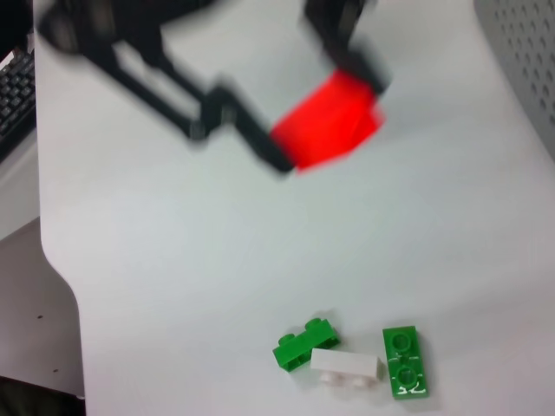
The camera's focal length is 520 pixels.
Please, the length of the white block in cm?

3.2cm

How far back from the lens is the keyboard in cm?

69.9cm

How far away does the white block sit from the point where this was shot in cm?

24.2cm

